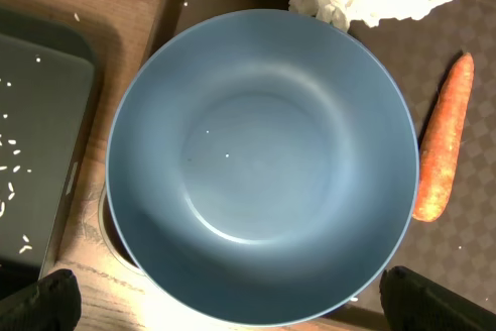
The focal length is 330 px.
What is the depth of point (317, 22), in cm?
20.8
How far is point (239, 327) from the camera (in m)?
0.262
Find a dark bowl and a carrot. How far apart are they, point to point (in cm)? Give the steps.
Dark bowl: at (262, 152), depth: about 25.2 cm
Carrot: at (442, 140), depth: about 24.4 cm
Difference in the image plane: about 13.5 cm
Depth difference = 25.2 - 24.4 = 0.8 cm
Total distance = sqrt(difference in the image plane^2 + depth difference^2) = sqrt(13.5^2 + 0.8^2) = 13.5 cm
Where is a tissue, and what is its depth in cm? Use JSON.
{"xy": [339, 6], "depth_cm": 23.4}
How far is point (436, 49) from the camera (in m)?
0.264
